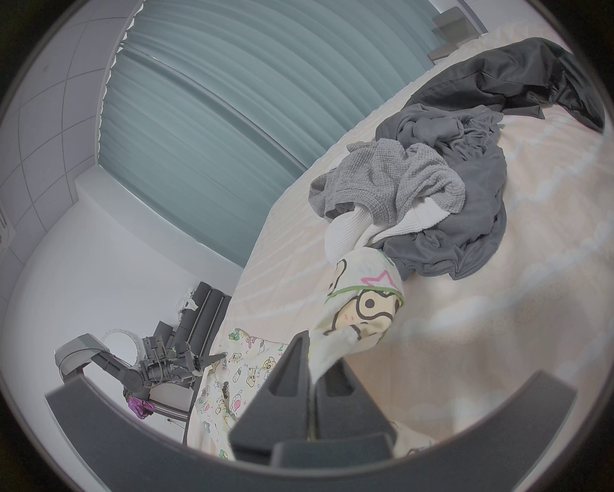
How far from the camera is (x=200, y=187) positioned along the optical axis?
1.453m

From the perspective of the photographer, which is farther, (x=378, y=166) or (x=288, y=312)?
(x=288, y=312)

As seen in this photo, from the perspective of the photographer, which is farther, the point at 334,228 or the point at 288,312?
the point at 288,312

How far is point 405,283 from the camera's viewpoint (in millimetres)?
165

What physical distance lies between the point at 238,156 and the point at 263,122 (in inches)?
14.18

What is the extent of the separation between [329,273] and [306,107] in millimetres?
1212

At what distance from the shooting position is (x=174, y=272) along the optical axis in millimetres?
1660

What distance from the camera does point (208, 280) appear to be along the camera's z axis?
189.1 cm

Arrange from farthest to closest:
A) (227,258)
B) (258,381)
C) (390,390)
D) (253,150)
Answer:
(227,258) > (253,150) > (258,381) > (390,390)

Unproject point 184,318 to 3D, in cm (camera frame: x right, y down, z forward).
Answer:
(-134.8, 79.6, 149.0)

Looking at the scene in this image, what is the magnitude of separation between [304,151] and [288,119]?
10.49 inches

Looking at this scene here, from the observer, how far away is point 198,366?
0.320 meters

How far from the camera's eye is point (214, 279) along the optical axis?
6.400 feet

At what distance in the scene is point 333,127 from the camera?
1.035 m

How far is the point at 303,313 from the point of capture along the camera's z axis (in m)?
0.272

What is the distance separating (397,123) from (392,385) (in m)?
0.283

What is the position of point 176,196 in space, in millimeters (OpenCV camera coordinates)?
(-1463, -561, 1524)

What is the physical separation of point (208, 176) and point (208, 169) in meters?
0.067

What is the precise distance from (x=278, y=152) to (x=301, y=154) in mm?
183

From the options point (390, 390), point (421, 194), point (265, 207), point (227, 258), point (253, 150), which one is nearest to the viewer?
point (390, 390)

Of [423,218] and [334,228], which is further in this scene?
[334,228]

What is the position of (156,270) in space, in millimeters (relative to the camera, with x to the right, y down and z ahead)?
(-1766, 285, 1520)

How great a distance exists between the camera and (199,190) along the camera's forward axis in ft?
4.830
